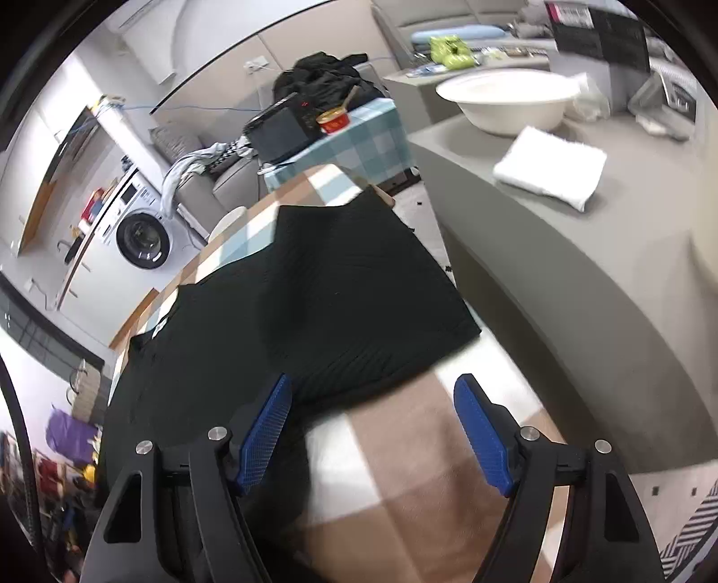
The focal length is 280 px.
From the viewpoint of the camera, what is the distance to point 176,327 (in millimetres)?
371

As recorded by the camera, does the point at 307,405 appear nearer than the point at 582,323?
No

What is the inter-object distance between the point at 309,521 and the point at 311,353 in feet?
0.442

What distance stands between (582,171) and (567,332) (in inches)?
4.81

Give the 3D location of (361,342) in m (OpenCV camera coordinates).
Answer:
(-0.008, 0.024, 0.209)

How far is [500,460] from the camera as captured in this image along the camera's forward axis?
6.7 cm

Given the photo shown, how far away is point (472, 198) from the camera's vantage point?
0.221m

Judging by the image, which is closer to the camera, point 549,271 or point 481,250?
point 549,271

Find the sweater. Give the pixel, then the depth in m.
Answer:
(337,292), 0.254 m

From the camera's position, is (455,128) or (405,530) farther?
(455,128)

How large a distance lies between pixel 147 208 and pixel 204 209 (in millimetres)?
586

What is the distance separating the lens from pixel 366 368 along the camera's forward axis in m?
0.189

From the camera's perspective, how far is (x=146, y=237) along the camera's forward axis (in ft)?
5.262

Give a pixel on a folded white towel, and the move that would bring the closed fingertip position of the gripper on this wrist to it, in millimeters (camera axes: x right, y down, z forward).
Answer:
[550, 166], offset (121, -135, 11)

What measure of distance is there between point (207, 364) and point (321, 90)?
135.6cm

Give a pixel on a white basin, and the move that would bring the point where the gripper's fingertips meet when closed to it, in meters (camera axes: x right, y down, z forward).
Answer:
(507, 103), offset (0.106, -0.201, 0.023)

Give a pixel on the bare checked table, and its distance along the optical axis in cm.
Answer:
(404, 449), 16.0 cm

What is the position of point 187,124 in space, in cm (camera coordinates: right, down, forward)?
(-148.3, -149.2, 143.9)

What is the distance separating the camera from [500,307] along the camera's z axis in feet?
1.014

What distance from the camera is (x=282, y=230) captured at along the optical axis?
0.299 metres

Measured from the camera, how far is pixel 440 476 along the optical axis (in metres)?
0.142
